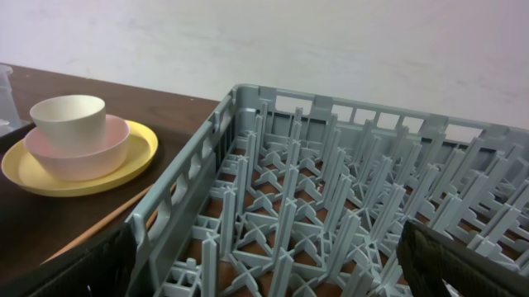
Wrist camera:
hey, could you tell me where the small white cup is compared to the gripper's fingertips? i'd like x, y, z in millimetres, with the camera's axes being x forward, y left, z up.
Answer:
(213, 212, 51)
